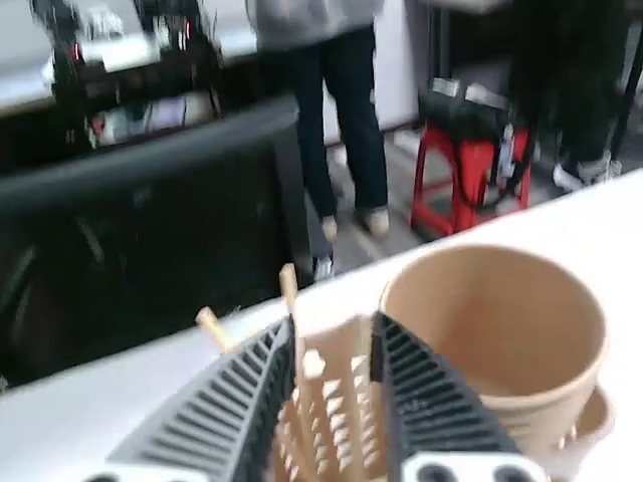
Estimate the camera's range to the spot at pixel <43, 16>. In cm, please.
93.0 centimetres

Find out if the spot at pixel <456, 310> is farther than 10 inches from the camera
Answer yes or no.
No

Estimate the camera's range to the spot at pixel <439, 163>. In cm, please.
199.0 centimetres

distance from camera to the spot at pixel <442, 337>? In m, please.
0.218 metres

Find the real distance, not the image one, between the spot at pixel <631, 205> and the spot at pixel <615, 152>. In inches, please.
61.1 inches

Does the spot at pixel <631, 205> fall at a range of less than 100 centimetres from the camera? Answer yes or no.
Yes

